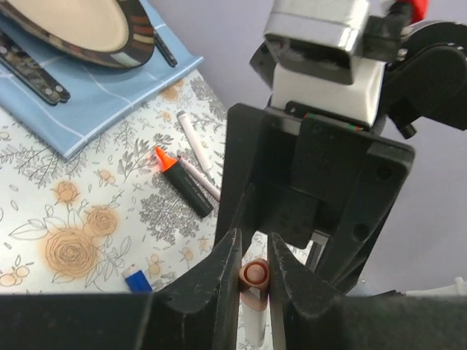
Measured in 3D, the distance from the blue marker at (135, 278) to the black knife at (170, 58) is 0.343 m.
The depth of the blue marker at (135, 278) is 0.283 m.
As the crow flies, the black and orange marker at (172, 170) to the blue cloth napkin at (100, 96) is 0.109 m.
